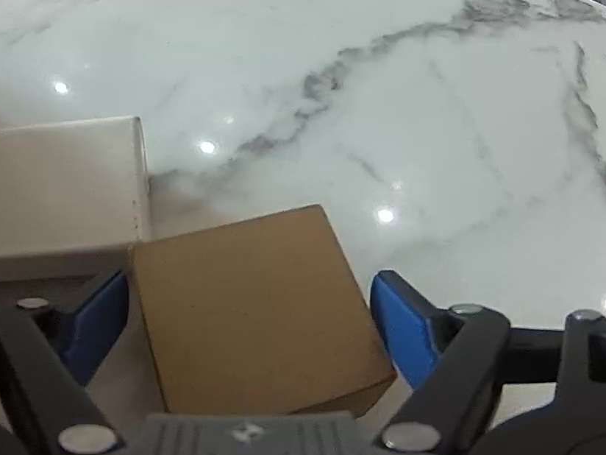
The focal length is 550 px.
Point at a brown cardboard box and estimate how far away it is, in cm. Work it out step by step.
Pixel: (254, 312)
Endpoints: (152, 351), (365, 303)
Apparent size = √((365 − 152)² + (351 − 303)²) = 218 px
Real size ≈ 5.0 cm
Distance = focal length × real size / apparent size = 550 × 5.0 / 218 = 12.6 cm
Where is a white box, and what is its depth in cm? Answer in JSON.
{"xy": [49, 199], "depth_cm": 16.9}
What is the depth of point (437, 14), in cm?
30.0
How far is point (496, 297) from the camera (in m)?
0.182
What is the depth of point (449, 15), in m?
0.301
